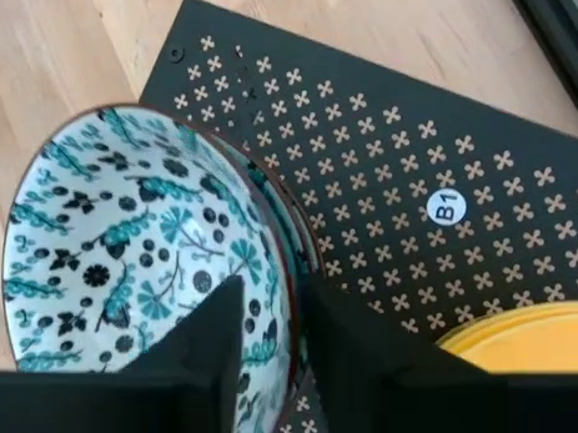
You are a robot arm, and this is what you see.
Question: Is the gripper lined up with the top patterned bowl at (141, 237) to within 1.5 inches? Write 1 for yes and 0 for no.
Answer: 0

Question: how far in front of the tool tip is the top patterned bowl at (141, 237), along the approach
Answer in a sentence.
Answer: Along where the gripper points, the separation between its tips and the top patterned bowl at (141, 237) is 0.061 metres.

